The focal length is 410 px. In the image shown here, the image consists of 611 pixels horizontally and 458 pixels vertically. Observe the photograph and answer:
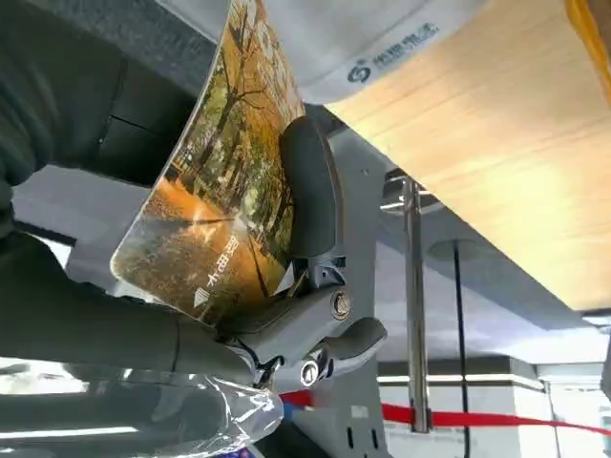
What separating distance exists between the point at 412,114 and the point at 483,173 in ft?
0.239

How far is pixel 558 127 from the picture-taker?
212 mm

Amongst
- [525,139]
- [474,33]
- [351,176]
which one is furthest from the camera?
[351,176]

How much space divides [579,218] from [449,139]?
0.473 feet

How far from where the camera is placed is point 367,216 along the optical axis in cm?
132.4

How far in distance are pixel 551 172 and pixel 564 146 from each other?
2.6cm

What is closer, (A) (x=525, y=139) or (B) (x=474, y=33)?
(B) (x=474, y=33)

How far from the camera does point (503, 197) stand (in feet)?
0.915

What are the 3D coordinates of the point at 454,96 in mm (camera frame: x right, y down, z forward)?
(71, -63, 198)

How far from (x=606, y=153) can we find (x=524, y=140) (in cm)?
4.9

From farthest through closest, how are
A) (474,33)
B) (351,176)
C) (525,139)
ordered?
(351,176) > (525,139) > (474,33)

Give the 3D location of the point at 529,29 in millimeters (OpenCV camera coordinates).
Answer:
(88, -79, 162)

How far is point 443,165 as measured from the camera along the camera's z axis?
25.1 cm

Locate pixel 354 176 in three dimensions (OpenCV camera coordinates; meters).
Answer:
(0.156, -0.167, 1.329)

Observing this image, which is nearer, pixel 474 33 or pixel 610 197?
pixel 474 33

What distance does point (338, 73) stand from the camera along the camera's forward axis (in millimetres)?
156

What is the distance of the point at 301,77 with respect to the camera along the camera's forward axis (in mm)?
157

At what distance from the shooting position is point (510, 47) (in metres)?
0.171

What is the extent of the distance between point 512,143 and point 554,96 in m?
0.037

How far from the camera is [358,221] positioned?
1.284m

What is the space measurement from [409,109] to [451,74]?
0.027 meters

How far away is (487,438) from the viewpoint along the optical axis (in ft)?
12.302

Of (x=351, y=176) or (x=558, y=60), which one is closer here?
(x=558, y=60)
